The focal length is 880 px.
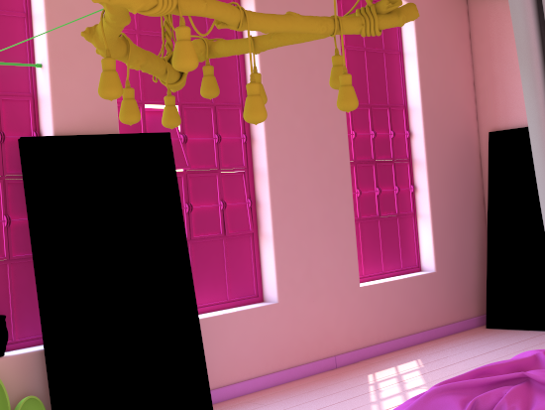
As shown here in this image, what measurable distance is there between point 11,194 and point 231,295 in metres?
2.18

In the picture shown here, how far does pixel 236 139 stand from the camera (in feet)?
25.9

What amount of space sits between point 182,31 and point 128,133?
3426 mm

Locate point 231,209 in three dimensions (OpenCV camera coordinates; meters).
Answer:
(-0.36, 0.04, 7.82)

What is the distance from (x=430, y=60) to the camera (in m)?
9.56

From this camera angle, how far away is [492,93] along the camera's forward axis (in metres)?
9.94

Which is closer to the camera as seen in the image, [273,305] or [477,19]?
[273,305]

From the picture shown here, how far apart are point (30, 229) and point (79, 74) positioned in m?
1.23

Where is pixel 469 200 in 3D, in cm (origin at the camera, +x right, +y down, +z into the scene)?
(225, -5, 991)

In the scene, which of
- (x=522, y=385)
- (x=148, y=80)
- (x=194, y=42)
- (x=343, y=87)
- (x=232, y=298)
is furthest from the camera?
(x=232, y=298)

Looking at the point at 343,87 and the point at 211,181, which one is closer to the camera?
the point at 343,87

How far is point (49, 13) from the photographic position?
647cm

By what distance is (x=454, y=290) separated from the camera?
9.62m

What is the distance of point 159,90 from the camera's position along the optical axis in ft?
24.2

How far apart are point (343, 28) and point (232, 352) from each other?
404 centimetres

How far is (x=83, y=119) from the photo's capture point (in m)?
6.63

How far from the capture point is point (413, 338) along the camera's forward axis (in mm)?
9062

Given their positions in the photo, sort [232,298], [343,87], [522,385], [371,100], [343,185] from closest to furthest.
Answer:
[343,87]
[522,385]
[232,298]
[343,185]
[371,100]

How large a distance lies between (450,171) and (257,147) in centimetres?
276

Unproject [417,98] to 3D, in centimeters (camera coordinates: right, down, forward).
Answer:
(158, -115, 945)

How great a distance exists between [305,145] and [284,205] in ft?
2.08

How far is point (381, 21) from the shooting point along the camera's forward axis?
4.18m

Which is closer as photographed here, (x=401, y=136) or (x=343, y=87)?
(x=343, y=87)
